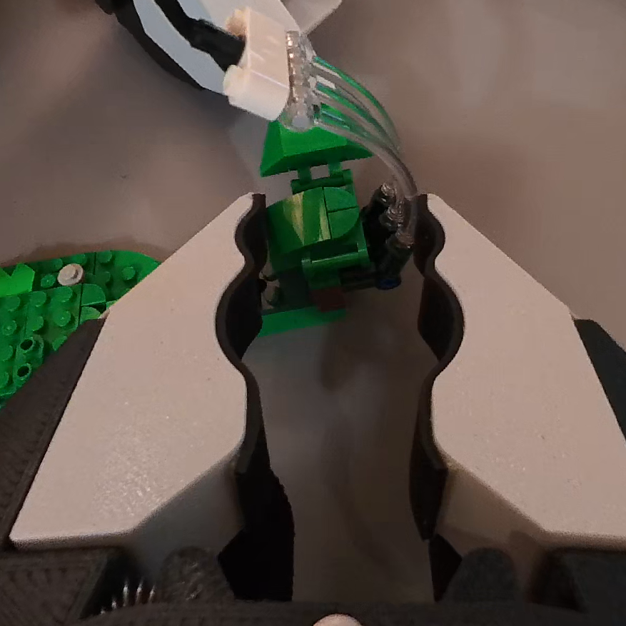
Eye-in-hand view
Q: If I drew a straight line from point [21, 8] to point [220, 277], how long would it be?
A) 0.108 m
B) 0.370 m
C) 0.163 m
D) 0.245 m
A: D
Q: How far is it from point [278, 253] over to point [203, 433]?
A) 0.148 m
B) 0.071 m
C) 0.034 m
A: B
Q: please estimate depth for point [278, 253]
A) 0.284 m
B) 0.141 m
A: B
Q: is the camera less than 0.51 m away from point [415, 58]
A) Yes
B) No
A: A
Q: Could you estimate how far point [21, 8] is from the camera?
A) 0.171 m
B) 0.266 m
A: B
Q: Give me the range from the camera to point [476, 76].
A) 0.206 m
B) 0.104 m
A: A
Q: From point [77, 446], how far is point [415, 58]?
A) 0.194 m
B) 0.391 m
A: A
